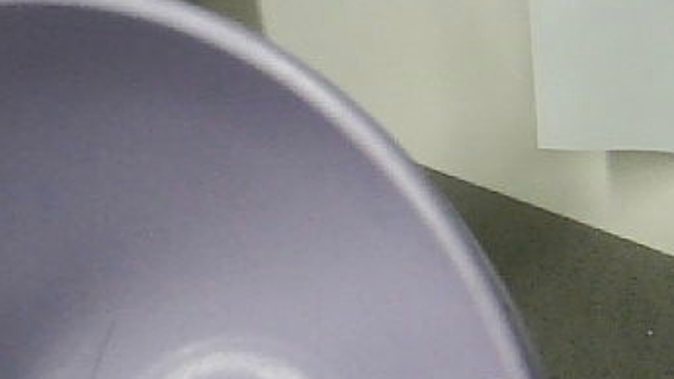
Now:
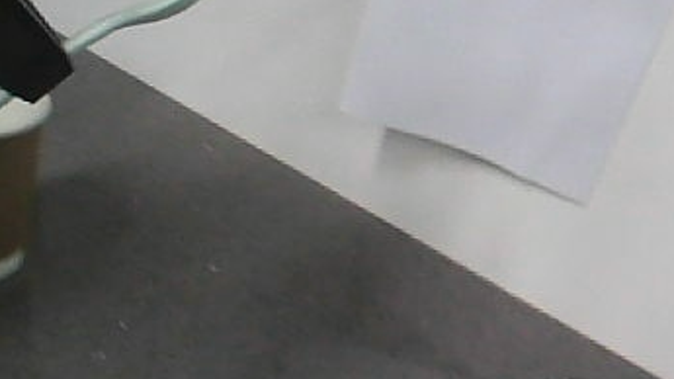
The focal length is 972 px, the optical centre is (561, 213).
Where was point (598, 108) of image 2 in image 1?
out of view
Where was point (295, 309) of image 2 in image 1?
[546, 359]
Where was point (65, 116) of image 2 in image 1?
hidden
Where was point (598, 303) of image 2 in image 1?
out of view
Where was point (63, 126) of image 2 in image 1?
hidden
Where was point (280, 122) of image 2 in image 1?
[506, 164]
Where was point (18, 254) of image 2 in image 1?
hidden
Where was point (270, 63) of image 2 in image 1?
[481, 108]
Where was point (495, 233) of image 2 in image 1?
out of view
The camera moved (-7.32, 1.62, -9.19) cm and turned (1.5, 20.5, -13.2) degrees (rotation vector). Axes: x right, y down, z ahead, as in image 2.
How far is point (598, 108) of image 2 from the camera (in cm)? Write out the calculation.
In image 1: out of view, so can't triangulate
Estimated depth ≈ 68.4 cm
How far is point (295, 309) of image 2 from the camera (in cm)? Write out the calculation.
In image 1: (546, 359)
Lens distortion: small
Corrected for the turn = (546, 359) rotated by (-1.5, -20.5, 13.2) degrees = (142, 348)
Parallax in x = 142 - 295 = -153 px
Pixels from centre = 142 - 561 = -419 px
Depth = (focal length * move right - pixels from centre * move ahead) / parallax = (972 * (-7.32) - (-419) * (-9.19)) / (-153) = (-7115.04 - 3850.61) / (-153) = -10965.65 / (-153) = 71.7 cm
